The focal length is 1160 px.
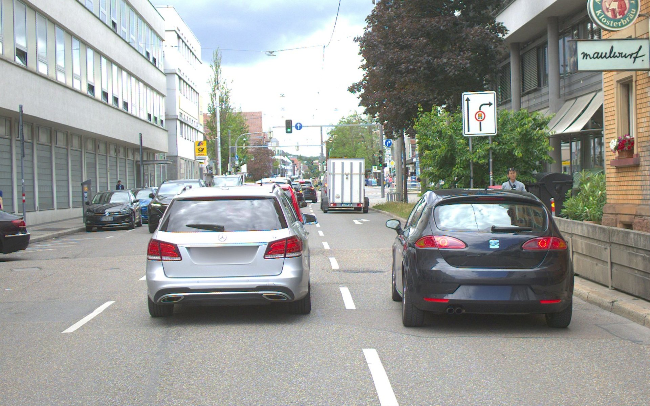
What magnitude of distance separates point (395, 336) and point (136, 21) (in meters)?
56.4

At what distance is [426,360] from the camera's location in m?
9.94

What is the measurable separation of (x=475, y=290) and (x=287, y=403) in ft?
11.6

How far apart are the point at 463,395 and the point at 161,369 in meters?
2.58

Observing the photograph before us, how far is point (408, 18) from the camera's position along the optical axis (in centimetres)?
4063

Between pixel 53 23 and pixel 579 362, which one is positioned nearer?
pixel 579 362

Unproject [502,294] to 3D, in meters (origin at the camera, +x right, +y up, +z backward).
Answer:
(1.71, -0.90, -11.05)

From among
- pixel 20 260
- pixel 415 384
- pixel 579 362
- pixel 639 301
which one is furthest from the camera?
pixel 20 260

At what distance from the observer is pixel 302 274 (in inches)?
481

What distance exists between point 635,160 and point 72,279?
382 inches

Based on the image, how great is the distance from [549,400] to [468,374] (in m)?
1.12

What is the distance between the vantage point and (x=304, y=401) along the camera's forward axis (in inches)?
319

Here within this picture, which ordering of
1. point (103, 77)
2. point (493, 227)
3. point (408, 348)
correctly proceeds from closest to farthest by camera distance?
1. point (408, 348)
2. point (493, 227)
3. point (103, 77)

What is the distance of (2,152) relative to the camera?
39.2m

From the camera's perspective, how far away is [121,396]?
8385 mm

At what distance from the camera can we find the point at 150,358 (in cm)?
1005

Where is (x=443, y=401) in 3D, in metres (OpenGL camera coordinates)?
(0.84, -1.41, -8.11)

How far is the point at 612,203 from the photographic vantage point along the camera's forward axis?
21880 millimetres

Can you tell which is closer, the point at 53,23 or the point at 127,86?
the point at 53,23

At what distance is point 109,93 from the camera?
55.9 meters

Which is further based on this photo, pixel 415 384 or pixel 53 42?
pixel 53 42

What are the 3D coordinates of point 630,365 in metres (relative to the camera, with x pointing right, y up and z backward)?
(2.60, -1.40, -9.81)

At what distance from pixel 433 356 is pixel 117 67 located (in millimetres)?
50361
